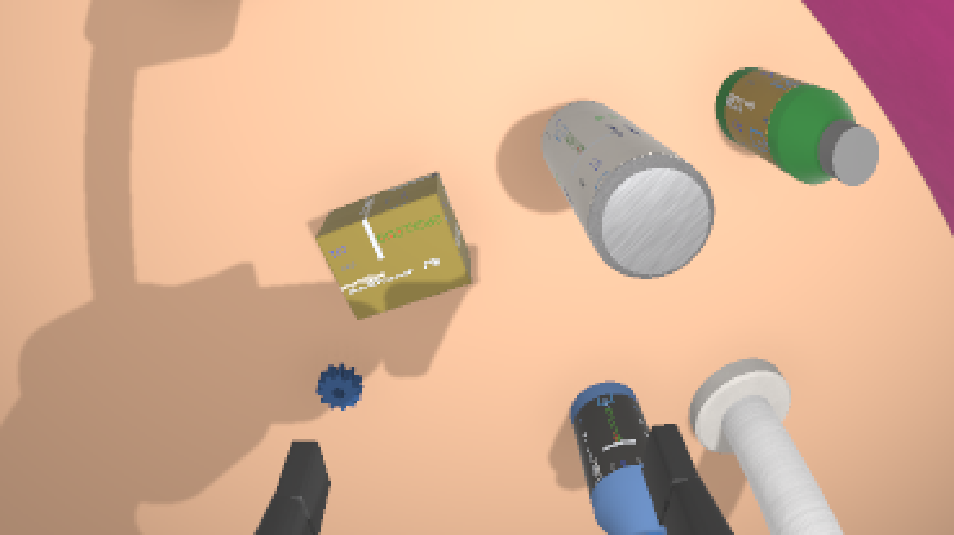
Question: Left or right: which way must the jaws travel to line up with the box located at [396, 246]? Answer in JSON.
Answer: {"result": "left"}

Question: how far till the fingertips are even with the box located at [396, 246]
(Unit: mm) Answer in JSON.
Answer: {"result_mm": 171}

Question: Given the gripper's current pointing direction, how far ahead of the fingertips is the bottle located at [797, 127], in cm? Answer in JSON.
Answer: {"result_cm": 13.2}

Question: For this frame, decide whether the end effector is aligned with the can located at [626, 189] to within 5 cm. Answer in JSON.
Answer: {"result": false}

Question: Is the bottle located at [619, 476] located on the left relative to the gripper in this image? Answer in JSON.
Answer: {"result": false}

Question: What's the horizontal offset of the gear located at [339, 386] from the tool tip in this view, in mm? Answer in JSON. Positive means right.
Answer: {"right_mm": -96}

